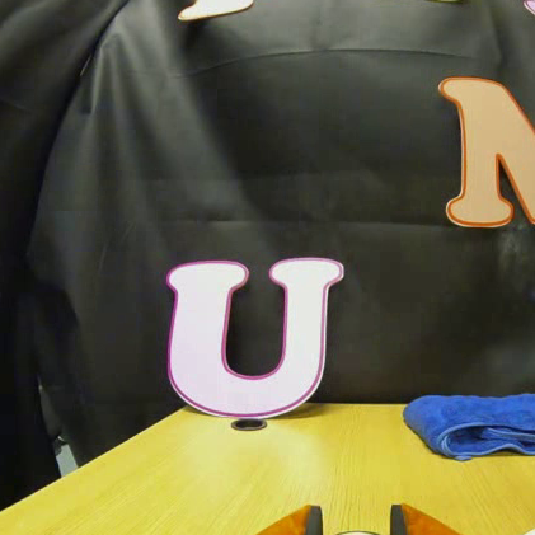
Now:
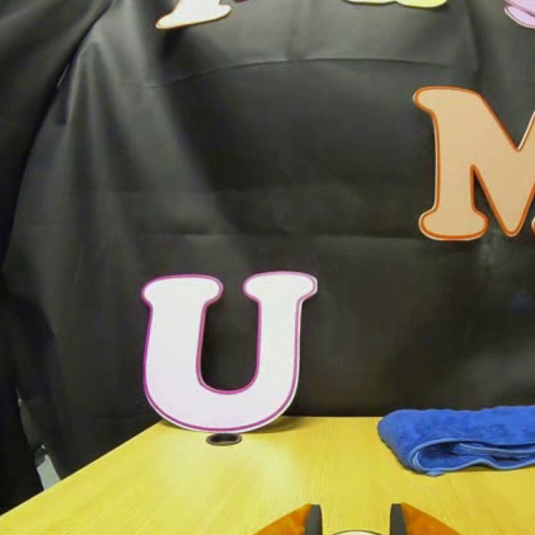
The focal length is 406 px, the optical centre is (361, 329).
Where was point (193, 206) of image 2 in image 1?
[219, 193]
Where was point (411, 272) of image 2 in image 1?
[437, 259]
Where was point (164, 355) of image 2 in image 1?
[189, 340]
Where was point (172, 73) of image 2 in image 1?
[196, 62]
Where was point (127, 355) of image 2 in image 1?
[152, 340]
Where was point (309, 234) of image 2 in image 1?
[336, 221]
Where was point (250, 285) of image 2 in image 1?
[277, 271]
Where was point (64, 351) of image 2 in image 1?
[87, 336]
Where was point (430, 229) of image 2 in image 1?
[456, 216]
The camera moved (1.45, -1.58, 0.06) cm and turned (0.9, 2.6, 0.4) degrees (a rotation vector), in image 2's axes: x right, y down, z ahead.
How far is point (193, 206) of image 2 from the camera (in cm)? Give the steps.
Same point in image 1: (219, 193)
Lens distortion: too large to triangulate
Depth by eye ≈ 68.3 cm
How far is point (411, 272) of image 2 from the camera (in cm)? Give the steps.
Same point in image 1: (437, 259)
Lens distortion: too large to triangulate
Depth by eye ≈ 71.6 cm
